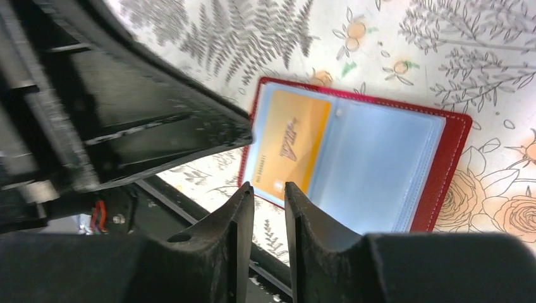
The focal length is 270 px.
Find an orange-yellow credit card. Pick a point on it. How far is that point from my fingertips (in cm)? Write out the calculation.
Where the fingertips would meet: at (269, 188), depth ≈ 14.9 cm
Orange-yellow credit card: at (298, 113), depth ≈ 21.7 cm
Ahead = object depth - fingertip depth = 21.7 - 14.9 = 6.8 cm
Right of the fingertips ≈ 2.3 cm
Down from the fingertips ≈ -5.1 cm
Total distance = √(ahead² + right² + down²) = √(6.8² + 2.3² + (-5.1)²) = 8.8 cm
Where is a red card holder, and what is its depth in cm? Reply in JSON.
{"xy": [458, 121], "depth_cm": 16.4}
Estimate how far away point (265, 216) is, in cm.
24.6
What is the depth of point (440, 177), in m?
0.169
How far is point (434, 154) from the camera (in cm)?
16.7
